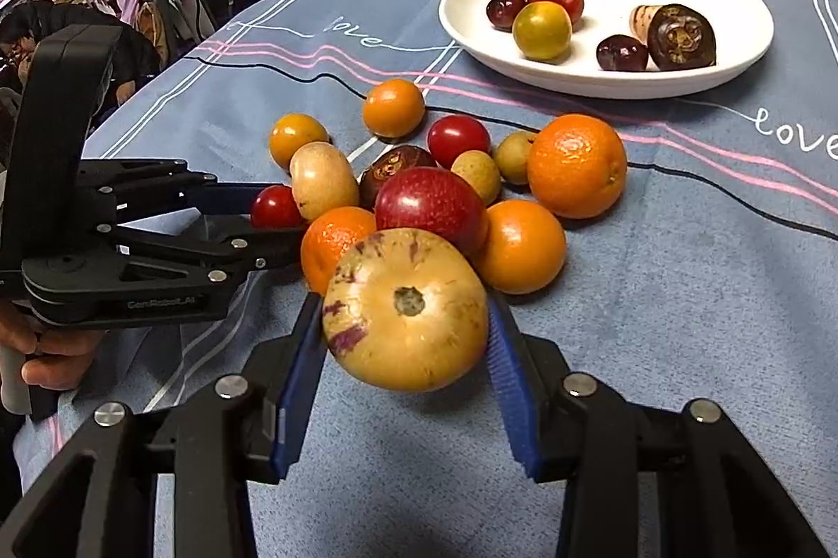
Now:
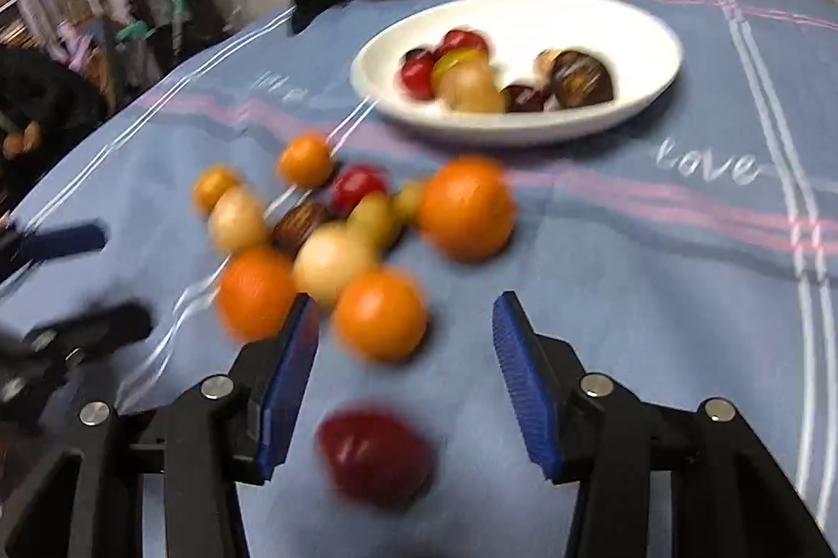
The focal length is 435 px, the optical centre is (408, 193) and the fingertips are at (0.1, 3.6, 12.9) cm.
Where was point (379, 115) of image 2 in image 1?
[466, 64]
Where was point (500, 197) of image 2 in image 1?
[617, 152]
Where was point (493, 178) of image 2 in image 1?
[608, 131]
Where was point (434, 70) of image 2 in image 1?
[527, 19]
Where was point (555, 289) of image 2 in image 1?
[666, 254]
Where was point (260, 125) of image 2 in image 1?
[335, 71]
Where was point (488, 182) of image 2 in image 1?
[605, 135]
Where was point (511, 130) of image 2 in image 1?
[616, 82]
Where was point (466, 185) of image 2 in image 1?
[581, 136]
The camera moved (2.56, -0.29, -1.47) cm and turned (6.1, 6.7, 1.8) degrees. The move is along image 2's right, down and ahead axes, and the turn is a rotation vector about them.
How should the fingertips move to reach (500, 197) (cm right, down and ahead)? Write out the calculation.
Match in image 1: (617, 152)
Lens distortion: too large to triangulate
Depth ≈ 19.0 cm
Right of the camera = (x - centre x) × depth / focal length = (500 - 408) × 19.0 / 435 = 4.0 cm
Down from the camera = (y - centre y) × depth / focal length = (197 - 193) × 19.0 / 435 = 0.2 cm
From the fingertips = (right, down, depth) - fingertips = (4.0, 0.2, 19.0) - (0.1, 3.6, 12.9) = (3.9, -3.4, 6.1) cm
Between the fingers? no
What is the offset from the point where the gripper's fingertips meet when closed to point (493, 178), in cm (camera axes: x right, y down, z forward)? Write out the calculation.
Match in image 1: (608, 131)
Lens distortion: too large to triangulate
Depth ≈ 19.2 cm
Right of the camera = (x - centre x) × depth / focal length = (493 - 408) × 19.2 / 435 = 3.8 cm
Down from the camera = (y - centre y) × depth / focal length = (178 - 193) × 19.2 / 435 = -0.7 cm
From the fingertips = (right, down, depth) - fingertips = (3.8, -0.7, 19.2) - (0.1, 3.6, 12.9) = (3.7, -4.3, 6.3) cm
Between the fingers? no
